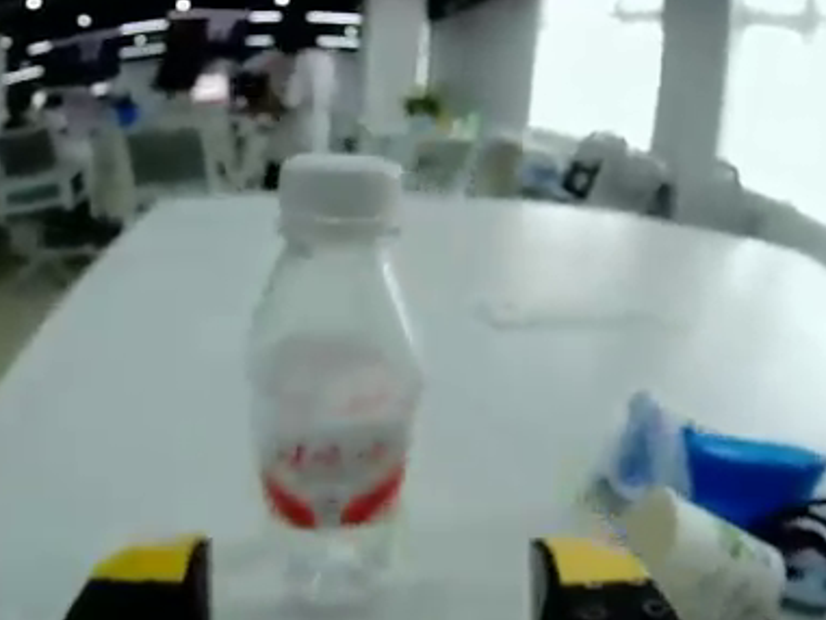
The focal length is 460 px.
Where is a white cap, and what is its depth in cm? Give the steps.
Location: (332, 191)
Edges: (280, 196), (399, 196)
Apparent size = 399 - 280 = 119 px
Actual size ≈ 3.0 cm
Distance = focal length × actual size / apparent size = 460 × 3.0 / 119 = 11.6 cm
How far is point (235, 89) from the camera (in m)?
2.560
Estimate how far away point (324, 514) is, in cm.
14.0
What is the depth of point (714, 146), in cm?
200.0
